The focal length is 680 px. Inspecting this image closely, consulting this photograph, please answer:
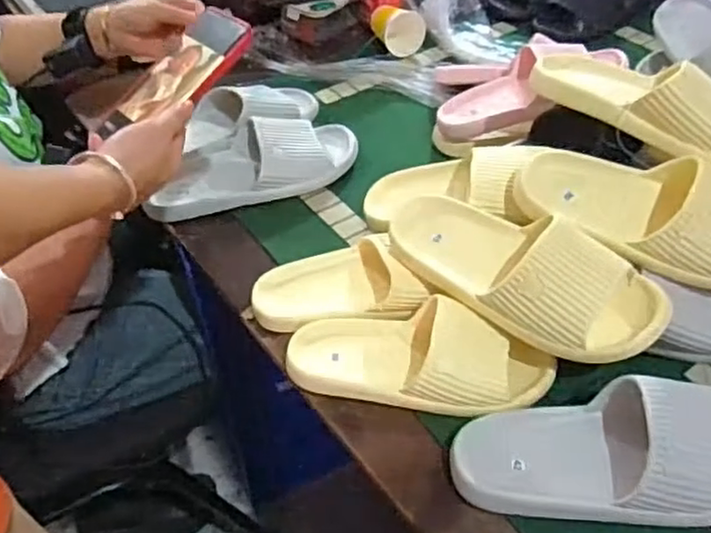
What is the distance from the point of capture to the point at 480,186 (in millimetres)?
685

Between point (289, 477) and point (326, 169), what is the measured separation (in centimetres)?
60.6

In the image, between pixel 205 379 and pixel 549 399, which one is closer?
pixel 549 399

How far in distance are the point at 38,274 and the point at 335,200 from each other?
0.343 metres

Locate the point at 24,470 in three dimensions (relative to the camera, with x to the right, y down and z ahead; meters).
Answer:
(-0.391, 0.241, 0.803)

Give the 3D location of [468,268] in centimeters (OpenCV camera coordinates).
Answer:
(10.7, 0.2, 64.5)

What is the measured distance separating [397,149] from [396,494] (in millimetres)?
483

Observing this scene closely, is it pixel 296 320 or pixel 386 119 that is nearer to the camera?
pixel 296 320

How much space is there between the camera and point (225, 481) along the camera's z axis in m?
1.257

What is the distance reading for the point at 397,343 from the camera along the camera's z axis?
0.654 meters

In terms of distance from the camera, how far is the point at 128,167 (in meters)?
0.527

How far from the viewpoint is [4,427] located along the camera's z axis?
2.532ft

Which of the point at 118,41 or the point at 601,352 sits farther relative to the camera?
the point at 118,41

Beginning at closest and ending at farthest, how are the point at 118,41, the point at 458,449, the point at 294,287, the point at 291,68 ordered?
the point at 458,449
the point at 294,287
the point at 118,41
the point at 291,68

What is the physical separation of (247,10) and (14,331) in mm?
701

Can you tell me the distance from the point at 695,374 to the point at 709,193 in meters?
0.174

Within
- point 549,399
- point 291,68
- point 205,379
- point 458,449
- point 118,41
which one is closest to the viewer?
point 458,449

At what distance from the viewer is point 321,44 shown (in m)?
1.138

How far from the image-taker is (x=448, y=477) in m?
0.577

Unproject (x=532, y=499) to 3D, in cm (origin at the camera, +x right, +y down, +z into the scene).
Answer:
(14.0, 18.4, 53.8)

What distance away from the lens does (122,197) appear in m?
0.511

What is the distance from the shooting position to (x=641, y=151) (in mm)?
703

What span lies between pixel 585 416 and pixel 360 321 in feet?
0.736
